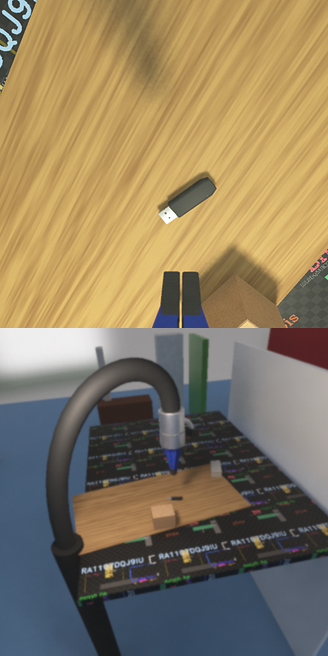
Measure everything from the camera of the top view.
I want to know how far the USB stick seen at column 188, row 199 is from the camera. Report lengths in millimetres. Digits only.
213

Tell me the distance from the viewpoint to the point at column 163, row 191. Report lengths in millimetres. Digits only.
221

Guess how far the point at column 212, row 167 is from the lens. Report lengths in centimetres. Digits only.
21.2

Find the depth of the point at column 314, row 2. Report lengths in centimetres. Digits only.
17.4

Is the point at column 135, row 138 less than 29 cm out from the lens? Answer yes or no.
yes

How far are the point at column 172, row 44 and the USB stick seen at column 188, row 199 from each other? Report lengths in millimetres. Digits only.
119

